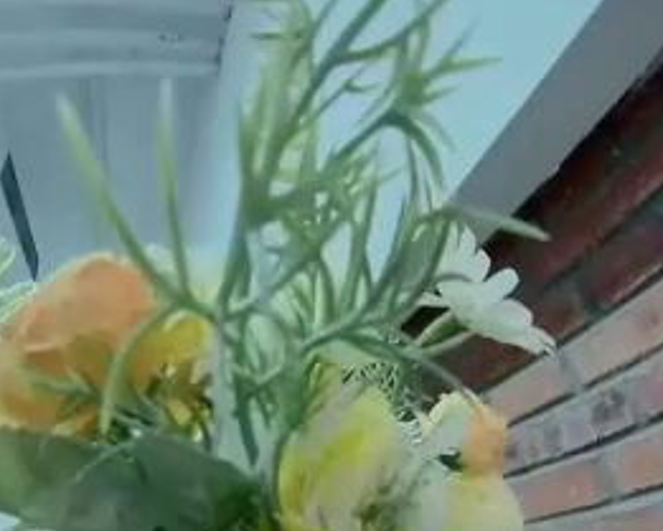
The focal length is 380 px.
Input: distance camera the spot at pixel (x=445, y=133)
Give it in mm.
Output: 409 mm
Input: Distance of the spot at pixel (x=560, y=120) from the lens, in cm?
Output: 34.9 cm
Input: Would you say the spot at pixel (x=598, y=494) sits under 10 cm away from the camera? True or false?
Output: false
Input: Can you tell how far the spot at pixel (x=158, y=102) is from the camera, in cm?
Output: 187.4 cm
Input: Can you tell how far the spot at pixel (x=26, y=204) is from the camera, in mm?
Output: 2029 mm
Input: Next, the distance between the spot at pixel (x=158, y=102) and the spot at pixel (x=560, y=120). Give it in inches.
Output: 78.0 in
